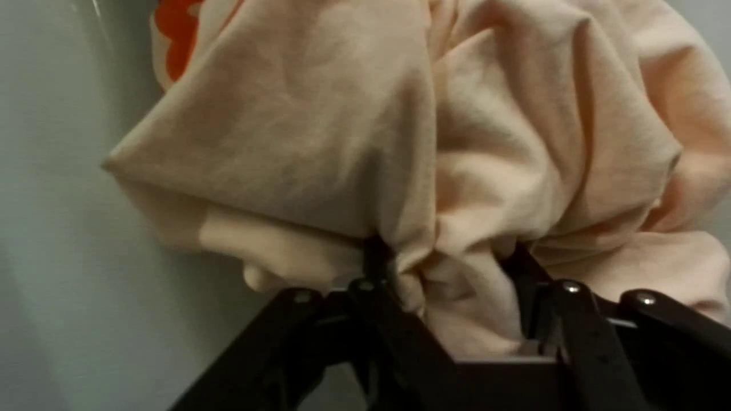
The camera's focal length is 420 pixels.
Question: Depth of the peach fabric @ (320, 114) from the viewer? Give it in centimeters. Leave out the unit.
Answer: 13

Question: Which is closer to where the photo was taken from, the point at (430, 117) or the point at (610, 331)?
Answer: point at (610, 331)

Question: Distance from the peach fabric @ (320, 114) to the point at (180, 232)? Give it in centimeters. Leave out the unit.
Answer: 7

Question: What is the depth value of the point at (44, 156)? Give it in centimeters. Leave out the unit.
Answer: 14

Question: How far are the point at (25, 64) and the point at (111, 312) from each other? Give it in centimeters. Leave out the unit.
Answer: 9

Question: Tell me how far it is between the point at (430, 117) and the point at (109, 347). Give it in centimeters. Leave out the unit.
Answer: 13

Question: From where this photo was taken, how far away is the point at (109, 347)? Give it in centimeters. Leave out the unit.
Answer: 14

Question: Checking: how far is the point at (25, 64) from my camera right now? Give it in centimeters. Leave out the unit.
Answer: 14

